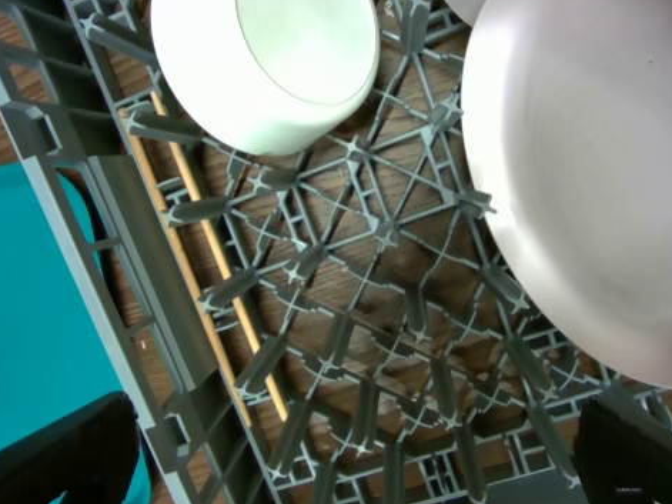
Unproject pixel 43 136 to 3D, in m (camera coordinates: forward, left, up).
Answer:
(0.265, 0.164, 0.065)

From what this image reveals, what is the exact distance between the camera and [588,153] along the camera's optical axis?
0.696 feet

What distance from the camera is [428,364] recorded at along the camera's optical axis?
1.107ft

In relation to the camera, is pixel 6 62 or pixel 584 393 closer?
pixel 6 62

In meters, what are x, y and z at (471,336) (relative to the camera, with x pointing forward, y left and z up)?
(0.330, -0.098, -0.061)

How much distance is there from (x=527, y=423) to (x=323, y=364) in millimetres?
153

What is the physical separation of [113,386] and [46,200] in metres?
0.186

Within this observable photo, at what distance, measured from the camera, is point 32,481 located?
0.067 m

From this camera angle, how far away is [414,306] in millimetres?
298

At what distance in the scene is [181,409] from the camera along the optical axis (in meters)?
0.293

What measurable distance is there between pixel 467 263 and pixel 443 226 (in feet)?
0.099

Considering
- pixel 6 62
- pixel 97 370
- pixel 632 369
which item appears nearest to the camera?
pixel 632 369

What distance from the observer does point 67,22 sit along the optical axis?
31.1 cm

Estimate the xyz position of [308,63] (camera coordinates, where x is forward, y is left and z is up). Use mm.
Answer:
(220, 13, 90)

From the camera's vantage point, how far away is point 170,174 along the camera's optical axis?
334mm

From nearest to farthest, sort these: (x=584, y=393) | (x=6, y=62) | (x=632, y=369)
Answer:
(x=632, y=369) < (x=6, y=62) < (x=584, y=393)

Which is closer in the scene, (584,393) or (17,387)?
(584,393)

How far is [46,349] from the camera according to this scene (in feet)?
1.246

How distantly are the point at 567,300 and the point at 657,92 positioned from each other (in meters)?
0.120

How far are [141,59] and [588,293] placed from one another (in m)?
0.293

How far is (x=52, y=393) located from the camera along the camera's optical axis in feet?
1.263

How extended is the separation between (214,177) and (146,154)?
47 millimetres
